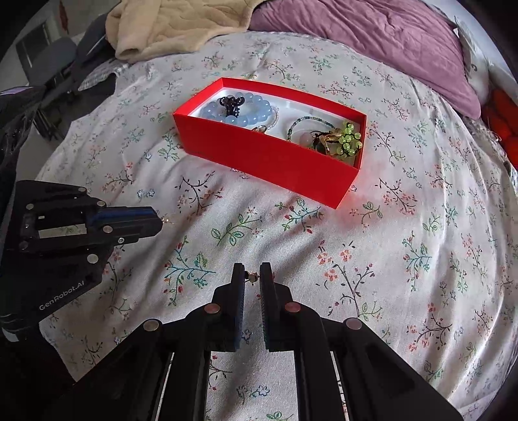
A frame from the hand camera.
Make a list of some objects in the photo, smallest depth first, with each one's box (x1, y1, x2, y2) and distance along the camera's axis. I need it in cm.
red box: [173, 78, 367, 209], 15.9 cm
pearl bracelet: [201, 92, 274, 127], 19.1 cm

